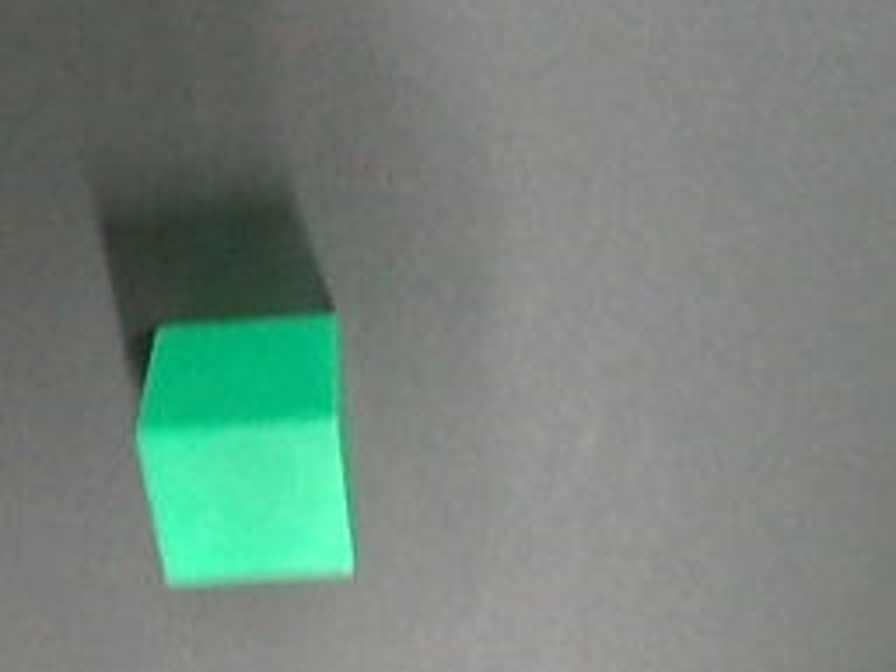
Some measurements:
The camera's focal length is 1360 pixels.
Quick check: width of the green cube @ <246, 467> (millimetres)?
35
